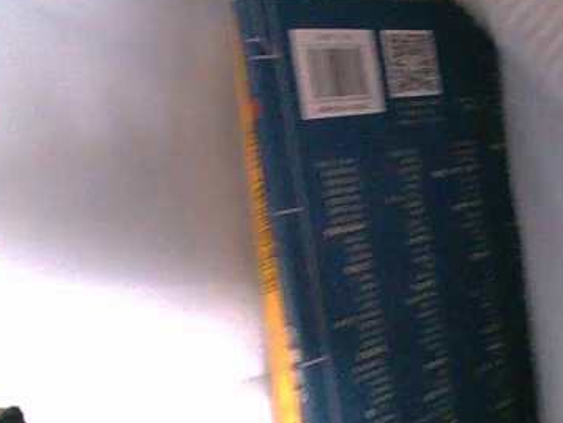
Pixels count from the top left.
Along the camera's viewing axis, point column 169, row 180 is 24.7 centimeters out.
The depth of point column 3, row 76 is 22.0 centimeters.
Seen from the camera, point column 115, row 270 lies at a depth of 23.1 centimeters.
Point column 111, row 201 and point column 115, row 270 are 2.6 centimeters apart.
